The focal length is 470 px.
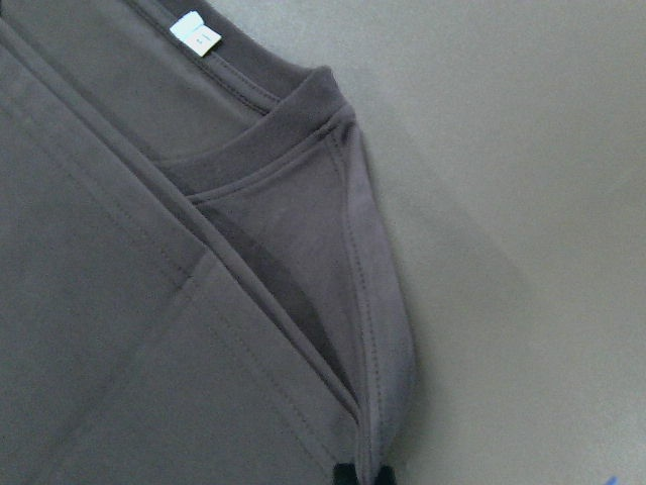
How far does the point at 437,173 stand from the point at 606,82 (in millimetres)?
75

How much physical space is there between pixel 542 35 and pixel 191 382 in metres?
0.20

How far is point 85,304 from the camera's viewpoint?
0.21m

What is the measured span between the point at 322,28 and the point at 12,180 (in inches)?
6.01

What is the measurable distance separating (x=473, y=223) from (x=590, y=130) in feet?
0.19

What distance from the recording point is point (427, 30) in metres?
0.19

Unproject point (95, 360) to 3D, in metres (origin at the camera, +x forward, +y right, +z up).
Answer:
(0.202, -0.099, -0.052)

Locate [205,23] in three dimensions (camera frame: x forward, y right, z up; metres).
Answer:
(0.200, -0.051, 0.093)

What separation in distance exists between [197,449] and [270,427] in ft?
0.10

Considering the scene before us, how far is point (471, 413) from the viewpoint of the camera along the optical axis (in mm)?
180

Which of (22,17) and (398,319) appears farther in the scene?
(22,17)

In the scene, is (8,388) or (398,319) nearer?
(398,319)

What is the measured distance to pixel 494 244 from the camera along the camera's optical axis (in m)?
0.18

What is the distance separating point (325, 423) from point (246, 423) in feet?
0.10

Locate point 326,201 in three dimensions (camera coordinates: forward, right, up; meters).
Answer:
(0.193, 0.001, 0.016)

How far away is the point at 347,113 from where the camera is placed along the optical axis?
0.19 m

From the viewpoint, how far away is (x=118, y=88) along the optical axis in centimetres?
20.4

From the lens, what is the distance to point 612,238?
180mm

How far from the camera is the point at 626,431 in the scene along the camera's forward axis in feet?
0.57

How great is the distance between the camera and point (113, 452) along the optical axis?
7.64 inches
